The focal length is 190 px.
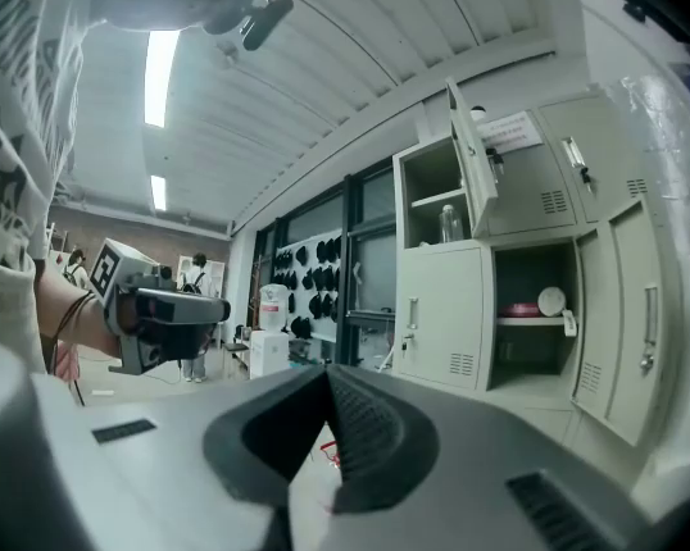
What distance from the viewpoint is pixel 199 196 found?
2819 mm

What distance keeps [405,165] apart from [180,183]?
348.7 cm

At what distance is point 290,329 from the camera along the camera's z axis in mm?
2576

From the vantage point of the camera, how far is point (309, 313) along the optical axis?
232.3cm

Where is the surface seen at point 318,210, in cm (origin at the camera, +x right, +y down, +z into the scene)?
(-35.8, -90.7, 260.1)

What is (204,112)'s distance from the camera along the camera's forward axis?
1.248 meters

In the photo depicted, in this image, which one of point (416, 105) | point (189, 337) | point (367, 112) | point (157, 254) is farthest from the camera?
point (157, 254)

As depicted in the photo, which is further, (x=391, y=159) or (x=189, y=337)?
(x=391, y=159)

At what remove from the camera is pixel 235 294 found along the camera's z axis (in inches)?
141.80

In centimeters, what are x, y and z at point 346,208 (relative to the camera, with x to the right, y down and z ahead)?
(2.7, -70.6, 196.7)

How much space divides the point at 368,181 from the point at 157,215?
14.486ft

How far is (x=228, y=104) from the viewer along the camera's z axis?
1238mm

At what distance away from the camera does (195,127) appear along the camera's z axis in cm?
140.1

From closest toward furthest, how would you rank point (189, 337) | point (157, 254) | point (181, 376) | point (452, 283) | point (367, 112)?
point (189, 337), point (452, 283), point (367, 112), point (181, 376), point (157, 254)

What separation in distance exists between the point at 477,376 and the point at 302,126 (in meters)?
2.300

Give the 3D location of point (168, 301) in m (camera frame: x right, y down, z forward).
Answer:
(-0.180, 0.028, 0.152)

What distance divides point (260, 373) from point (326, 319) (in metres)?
0.883

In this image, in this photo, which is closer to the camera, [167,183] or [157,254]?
[167,183]

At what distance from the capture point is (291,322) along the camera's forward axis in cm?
246.3

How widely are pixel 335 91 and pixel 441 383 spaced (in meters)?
2.069

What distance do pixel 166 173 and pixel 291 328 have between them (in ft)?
10.004

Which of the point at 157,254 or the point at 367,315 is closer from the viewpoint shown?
the point at 367,315

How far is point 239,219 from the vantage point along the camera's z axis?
12.481 ft
